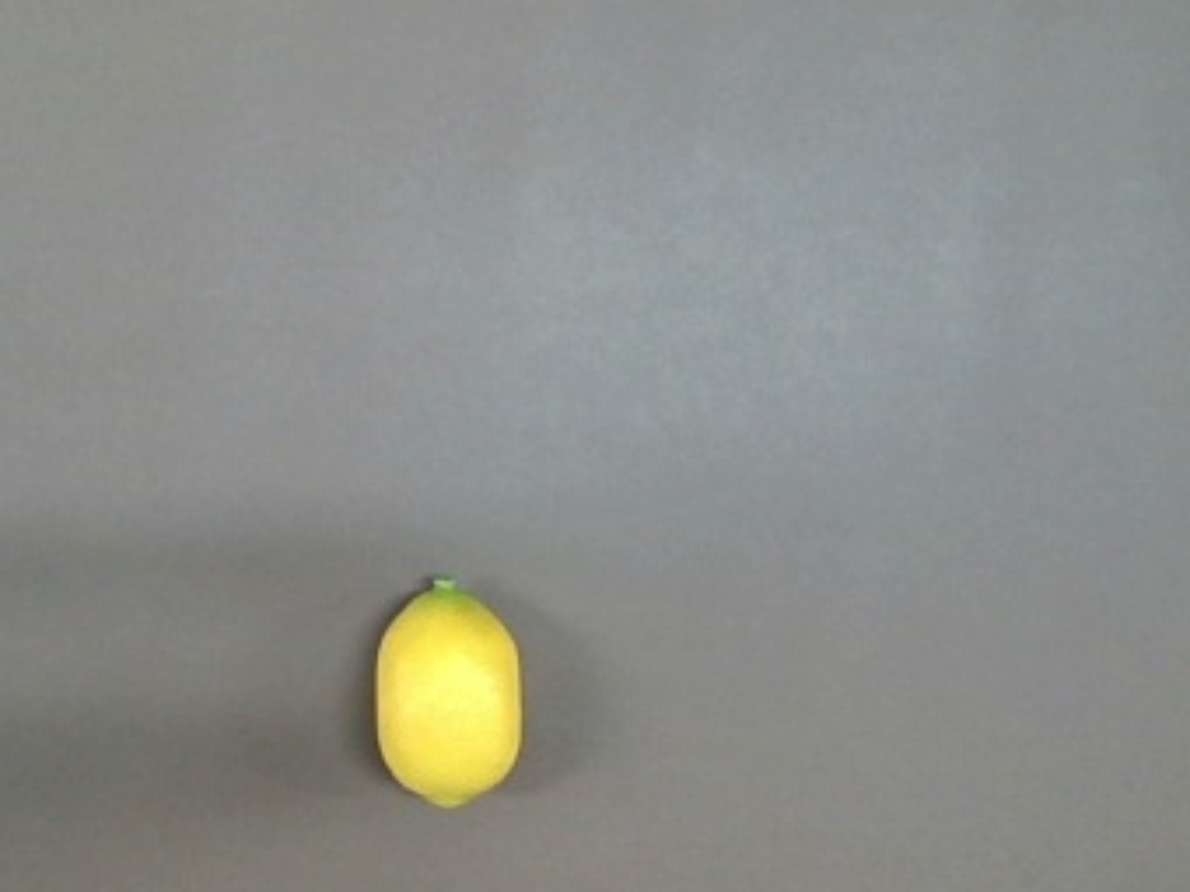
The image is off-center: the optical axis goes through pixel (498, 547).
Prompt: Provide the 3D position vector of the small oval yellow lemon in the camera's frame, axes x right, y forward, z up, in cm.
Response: (-2.1, 53.6, -5.0)

